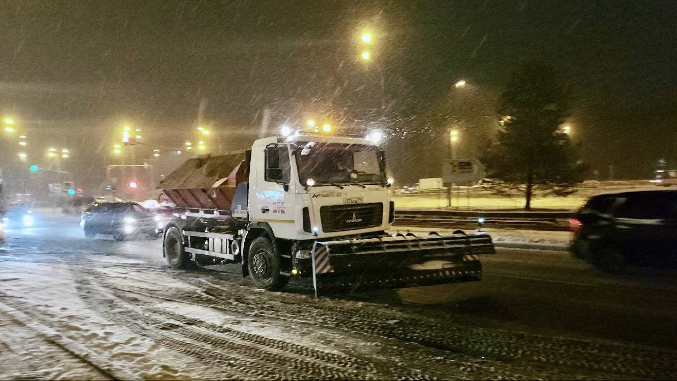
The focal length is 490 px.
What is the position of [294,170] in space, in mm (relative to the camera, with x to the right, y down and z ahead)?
(-739, -340, 8148)

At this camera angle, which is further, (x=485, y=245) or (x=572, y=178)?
(x=572, y=178)

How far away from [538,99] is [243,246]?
69.8ft

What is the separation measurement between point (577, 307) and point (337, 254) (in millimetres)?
3508

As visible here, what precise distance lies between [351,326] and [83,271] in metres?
7.88

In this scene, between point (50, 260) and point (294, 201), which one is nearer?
point (294, 201)

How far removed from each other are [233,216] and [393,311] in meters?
4.30

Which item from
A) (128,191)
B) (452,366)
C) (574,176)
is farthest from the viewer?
(128,191)

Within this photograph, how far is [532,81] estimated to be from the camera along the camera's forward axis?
2566 centimetres

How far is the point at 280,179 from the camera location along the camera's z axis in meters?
8.30

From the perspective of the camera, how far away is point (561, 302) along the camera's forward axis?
7.26 meters

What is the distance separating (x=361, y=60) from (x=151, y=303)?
12.0 m

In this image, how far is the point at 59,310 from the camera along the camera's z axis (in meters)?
7.51

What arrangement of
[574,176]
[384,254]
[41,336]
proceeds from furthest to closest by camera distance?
[574,176]
[384,254]
[41,336]

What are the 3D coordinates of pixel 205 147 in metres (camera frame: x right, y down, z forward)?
(-10.14, -3.25, 37.19)

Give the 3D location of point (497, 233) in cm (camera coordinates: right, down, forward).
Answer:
(592, 160, 1811)

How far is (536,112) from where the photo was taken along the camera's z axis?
25688 millimetres

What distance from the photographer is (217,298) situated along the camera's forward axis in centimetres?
826

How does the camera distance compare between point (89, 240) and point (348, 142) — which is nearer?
point (348, 142)

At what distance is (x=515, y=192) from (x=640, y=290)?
26.7 m

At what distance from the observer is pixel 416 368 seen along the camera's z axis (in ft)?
15.5

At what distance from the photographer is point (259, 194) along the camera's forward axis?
897 centimetres

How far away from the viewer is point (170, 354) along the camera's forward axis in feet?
17.5
